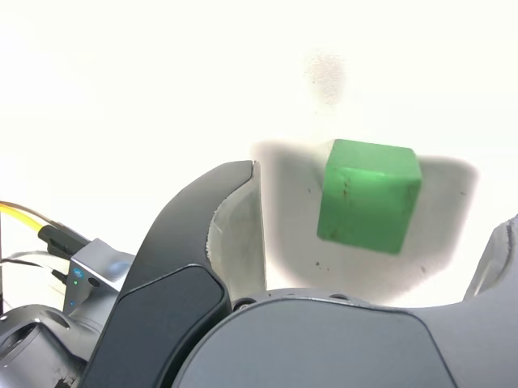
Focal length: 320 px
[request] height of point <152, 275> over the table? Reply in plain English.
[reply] Its height is 0.126 metres.
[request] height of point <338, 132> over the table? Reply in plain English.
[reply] It's 0.000 metres up.
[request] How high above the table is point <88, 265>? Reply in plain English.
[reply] It's 0.025 metres up.
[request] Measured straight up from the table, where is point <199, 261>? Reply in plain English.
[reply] It's 0.121 metres up.
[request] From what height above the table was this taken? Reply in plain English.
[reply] The camera is at 0.171 metres.
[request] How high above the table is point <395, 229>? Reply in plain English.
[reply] It's 0.039 metres up.
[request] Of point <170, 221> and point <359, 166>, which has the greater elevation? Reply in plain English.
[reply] It's point <170, 221>.
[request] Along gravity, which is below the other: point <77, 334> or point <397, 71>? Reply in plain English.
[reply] Point <397, 71> is lower.
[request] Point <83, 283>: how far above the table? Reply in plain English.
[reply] Its height is 0.030 metres.
